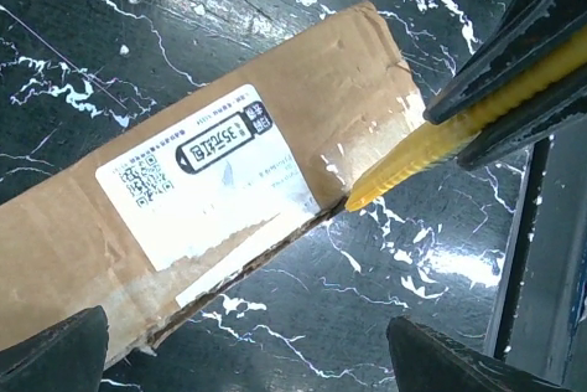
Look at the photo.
Quick check: is the box seen at (185, 204) within 1.8 centimeters of the gripper's aim line? True or false?
False
which direction should the gripper slide sideways so it gets farther from the white label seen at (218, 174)?
Right
Would a 4 centimeters advance along the gripper axis move the fingertips beyond the level of the white label? True or false?
False
